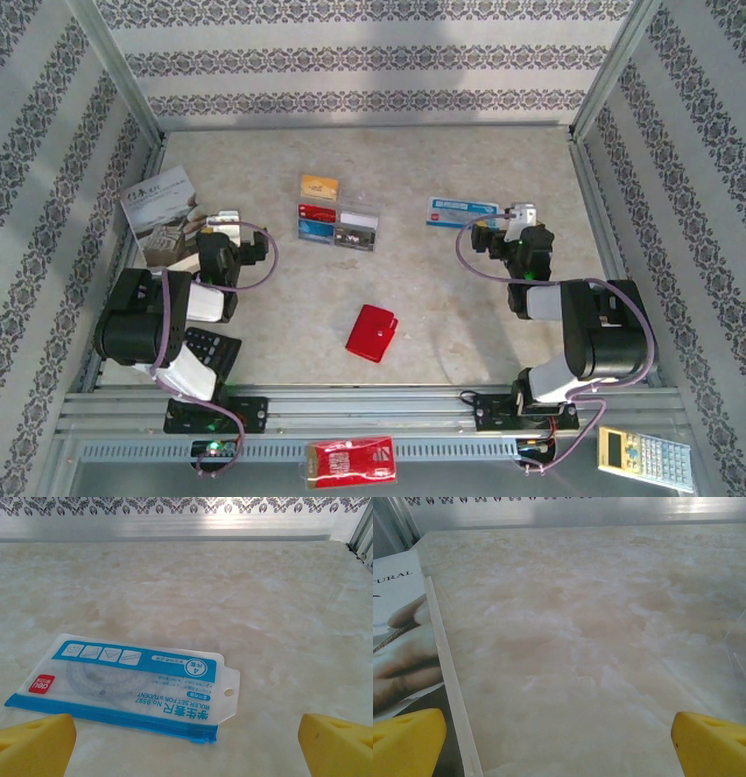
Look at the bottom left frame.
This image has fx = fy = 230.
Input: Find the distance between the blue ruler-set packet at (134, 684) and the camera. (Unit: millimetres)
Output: 199
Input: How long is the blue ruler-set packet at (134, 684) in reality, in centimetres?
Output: 18.8
